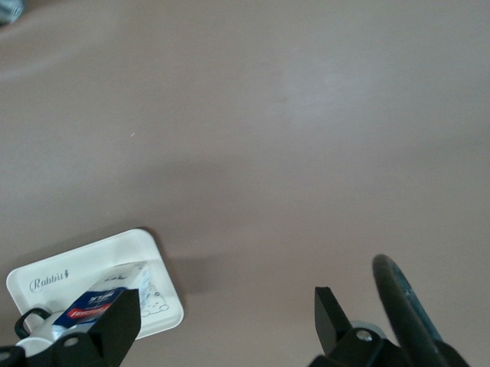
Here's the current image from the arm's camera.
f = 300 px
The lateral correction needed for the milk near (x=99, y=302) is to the left.
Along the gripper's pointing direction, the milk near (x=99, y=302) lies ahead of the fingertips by 256 mm.
